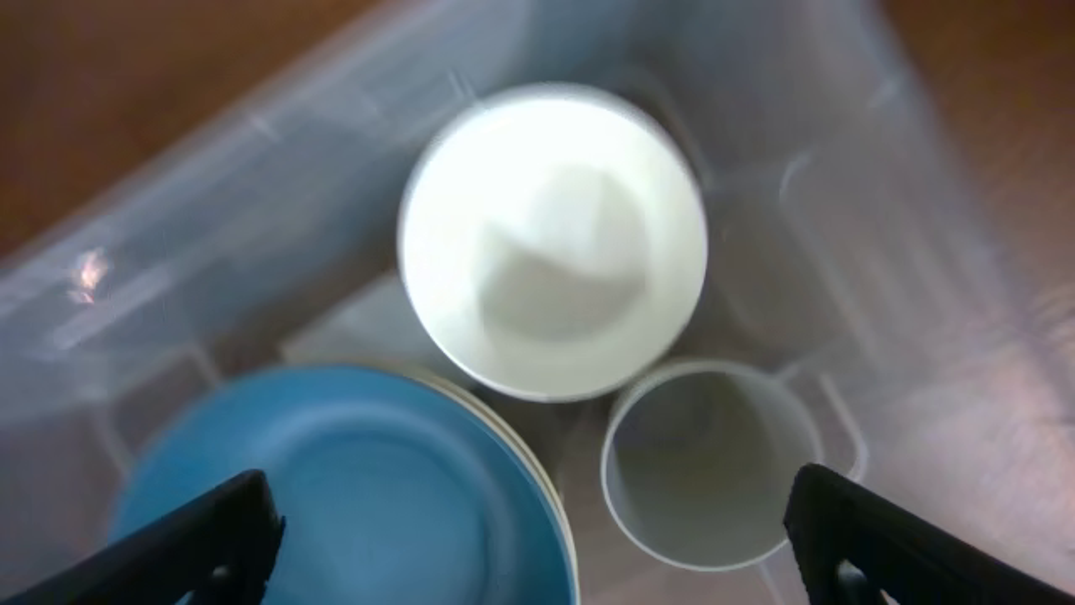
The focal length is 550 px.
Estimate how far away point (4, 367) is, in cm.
20.3
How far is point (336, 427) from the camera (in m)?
0.262
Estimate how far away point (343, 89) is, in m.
0.149
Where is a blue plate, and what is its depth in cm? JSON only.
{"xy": [415, 506], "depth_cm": 27.0}
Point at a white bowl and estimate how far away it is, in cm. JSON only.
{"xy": [555, 220], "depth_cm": 24.7}
